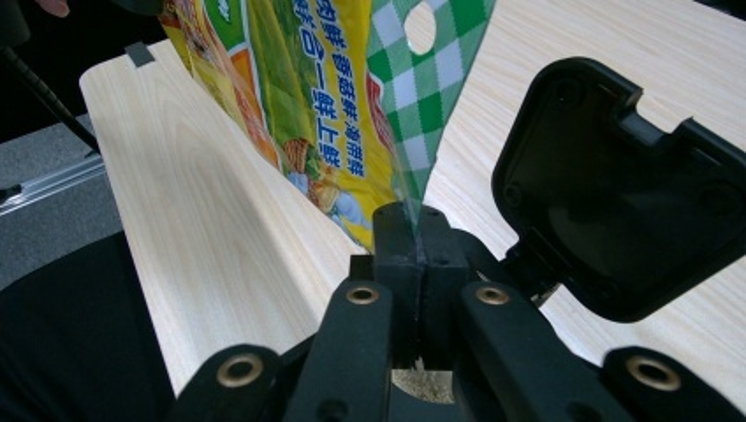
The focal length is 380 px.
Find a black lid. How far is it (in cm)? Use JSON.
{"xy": [620, 194], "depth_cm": 11.4}
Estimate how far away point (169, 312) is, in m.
0.24
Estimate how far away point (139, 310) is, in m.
0.35
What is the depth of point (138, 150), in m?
0.33
